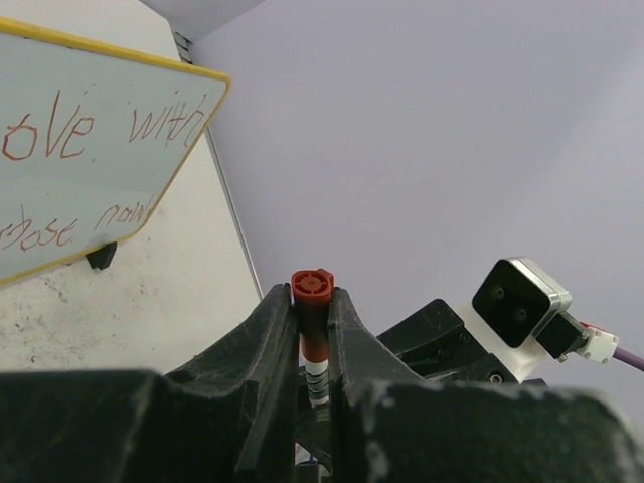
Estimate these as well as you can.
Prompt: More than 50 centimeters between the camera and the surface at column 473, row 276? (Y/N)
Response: Y

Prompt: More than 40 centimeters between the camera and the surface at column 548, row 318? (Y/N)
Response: N

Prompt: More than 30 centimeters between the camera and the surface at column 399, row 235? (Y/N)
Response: Y

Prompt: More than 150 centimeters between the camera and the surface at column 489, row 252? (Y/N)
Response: N

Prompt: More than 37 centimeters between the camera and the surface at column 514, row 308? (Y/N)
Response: N

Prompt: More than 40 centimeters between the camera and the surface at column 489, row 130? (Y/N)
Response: Y

